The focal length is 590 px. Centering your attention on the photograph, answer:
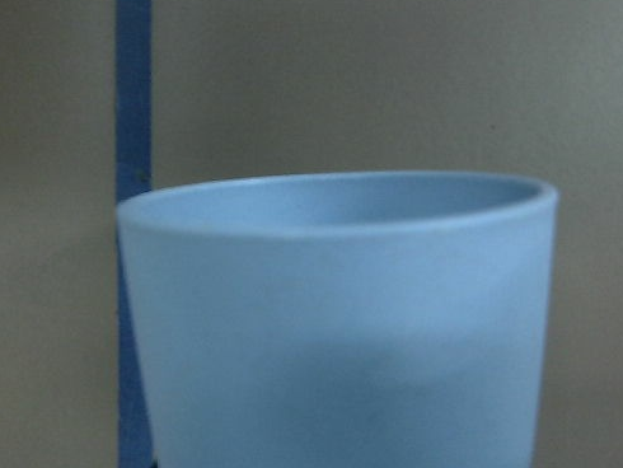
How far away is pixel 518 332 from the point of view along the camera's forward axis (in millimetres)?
184

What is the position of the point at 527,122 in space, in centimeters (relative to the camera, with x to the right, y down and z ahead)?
(6.7, -3.5, 18.8)

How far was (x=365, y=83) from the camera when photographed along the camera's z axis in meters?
0.180

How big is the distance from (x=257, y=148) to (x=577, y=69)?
4.10 inches

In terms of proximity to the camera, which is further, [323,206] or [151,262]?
[323,206]

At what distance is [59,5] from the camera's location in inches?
6.52

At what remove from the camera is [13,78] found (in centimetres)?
16.4

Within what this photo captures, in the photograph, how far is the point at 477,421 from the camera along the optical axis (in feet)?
0.330

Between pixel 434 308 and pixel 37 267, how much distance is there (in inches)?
4.81

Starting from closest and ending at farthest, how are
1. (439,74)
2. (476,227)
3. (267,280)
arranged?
(267,280) → (476,227) → (439,74)

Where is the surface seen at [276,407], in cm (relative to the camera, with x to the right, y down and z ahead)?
(-0.5, 2.7, 9.0)

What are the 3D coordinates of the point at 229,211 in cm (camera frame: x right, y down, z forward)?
(-2.3, -0.6, 16.3)

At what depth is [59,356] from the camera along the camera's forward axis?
0.553 feet

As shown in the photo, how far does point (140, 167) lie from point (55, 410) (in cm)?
7.6

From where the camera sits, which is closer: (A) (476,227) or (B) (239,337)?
(B) (239,337)

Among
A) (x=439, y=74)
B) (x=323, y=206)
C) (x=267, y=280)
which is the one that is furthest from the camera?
(x=439, y=74)

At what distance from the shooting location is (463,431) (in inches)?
3.89

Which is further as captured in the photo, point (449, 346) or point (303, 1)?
point (303, 1)

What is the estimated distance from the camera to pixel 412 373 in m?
0.091

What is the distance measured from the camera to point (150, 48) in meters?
0.170

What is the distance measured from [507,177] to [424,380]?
0.109 m

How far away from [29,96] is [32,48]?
0.043 feet

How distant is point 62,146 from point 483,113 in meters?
0.126
